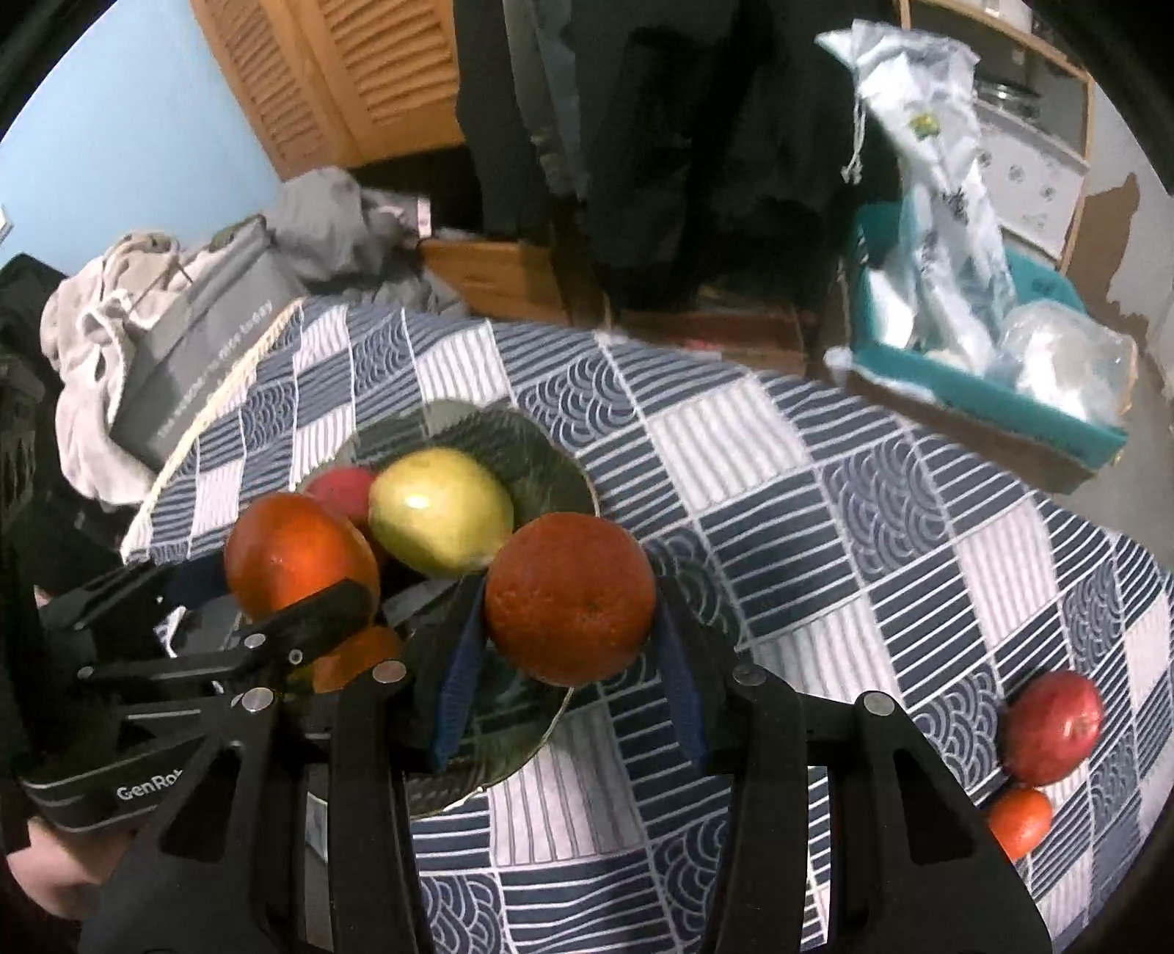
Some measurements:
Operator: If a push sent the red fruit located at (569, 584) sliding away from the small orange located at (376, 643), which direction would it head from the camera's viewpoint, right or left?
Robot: right
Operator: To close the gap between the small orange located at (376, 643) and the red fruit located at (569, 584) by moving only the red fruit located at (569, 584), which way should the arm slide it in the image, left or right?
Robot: left
